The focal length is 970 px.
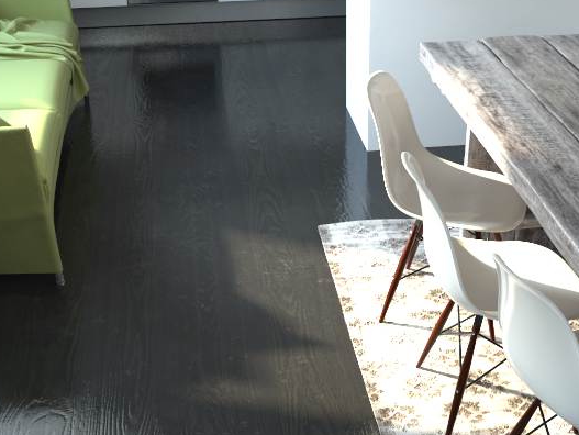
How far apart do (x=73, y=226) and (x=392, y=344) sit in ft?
5.03

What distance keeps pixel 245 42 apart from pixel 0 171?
3.10 m

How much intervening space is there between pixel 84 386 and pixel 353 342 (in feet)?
2.87

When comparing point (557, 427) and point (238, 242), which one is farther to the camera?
point (238, 242)

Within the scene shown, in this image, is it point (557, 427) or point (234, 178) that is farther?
point (234, 178)

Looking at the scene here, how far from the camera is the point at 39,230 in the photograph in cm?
353

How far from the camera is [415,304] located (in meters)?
3.41

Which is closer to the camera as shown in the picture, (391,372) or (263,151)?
(391,372)

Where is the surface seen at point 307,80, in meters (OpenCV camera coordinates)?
(0.10, -0.77, 5.60)

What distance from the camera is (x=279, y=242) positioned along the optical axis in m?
3.87

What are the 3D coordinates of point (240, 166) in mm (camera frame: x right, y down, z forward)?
(-227, -234, 4547)

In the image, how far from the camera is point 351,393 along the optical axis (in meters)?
2.97

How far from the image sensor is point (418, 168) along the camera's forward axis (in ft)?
8.73

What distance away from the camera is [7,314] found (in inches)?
136

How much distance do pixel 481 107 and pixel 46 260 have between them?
166 cm

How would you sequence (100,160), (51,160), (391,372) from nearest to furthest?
(391,372) < (51,160) < (100,160)

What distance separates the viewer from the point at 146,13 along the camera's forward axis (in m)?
6.62

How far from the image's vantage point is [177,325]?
335cm

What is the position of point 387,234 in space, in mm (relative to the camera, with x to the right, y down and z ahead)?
(391, 68, 3886)

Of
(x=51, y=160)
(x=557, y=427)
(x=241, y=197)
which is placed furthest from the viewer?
(x=241, y=197)

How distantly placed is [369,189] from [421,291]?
900 millimetres

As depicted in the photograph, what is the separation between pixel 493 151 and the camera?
274 centimetres

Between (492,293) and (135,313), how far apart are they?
1.33m
